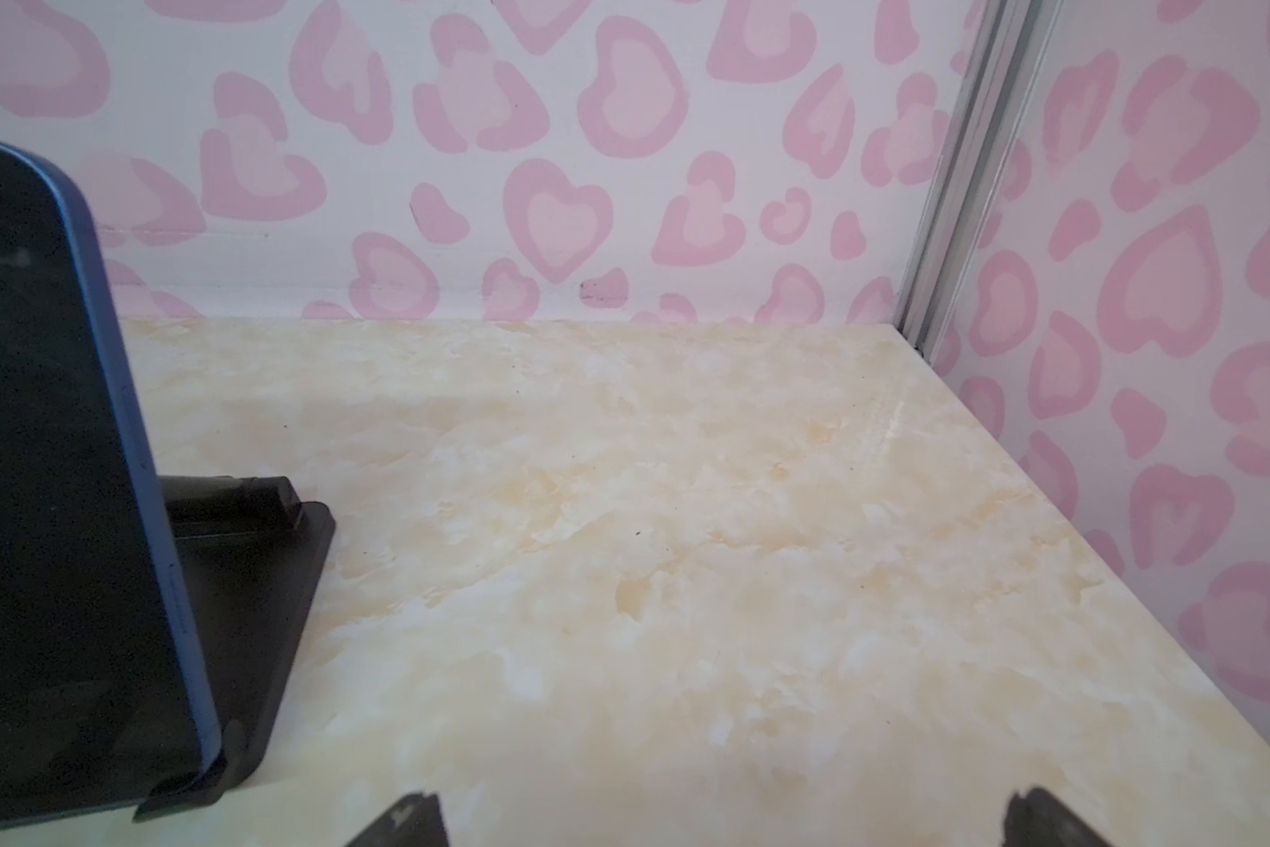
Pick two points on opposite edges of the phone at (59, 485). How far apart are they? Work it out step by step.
Physical size ≈ 14.5 cm
Edge pixels: (59, 171), (59, 814)
Size in pixels = 814 - 171 = 643 px
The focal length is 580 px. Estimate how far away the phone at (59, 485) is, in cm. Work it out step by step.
Depth = focal length · physical size / size in pixels = 580 · 14.5 / 643 = 13.1 cm
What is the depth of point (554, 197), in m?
0.398
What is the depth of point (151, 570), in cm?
14.0
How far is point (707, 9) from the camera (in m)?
0.355
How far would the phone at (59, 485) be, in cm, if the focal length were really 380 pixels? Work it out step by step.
Depth = focal length · physical size / size in pixels = 380 · 14.5 / 643 = 8.6 cm
